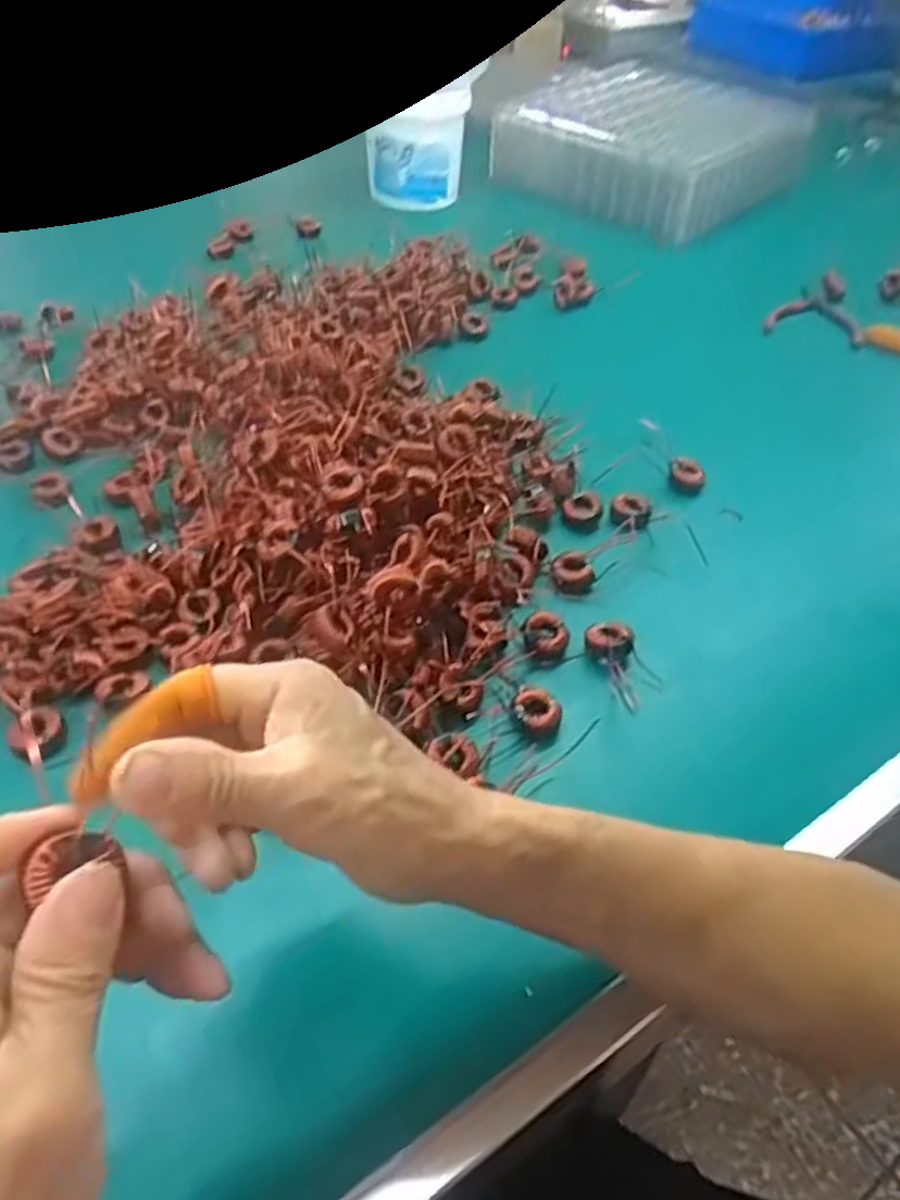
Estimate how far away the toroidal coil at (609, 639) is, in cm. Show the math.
Edge pixels: (583, 641), (634, 641)
Physical size: about 2.9 cm
Apparent size = 634 - 583 = 51 px
Focal length: about 800 px
Distance = focal length * physical size / apparent size = 800 * 2.9 / 51 = 45.5 cm
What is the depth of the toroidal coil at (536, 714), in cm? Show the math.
Edge pixels: (536, 687), (536, 741)
Physical size: about 2.9 cm
Apparent size = 741 - 687 = 54 px
Distance = focal length * physical size / apparent size = 800 * 2.9 / 54 = 43.0 cm
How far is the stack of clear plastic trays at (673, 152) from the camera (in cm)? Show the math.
Edge pixels: (499, 108), (786, 186)
Physical size: about 36.1 cm
Apparent size = sqrt((786 - 499)^2 + (186 - 108)^2) = 297 px
Distance = focal length * physical size / apparent size = 800 * 36.1 / 297 = 97.2 cm
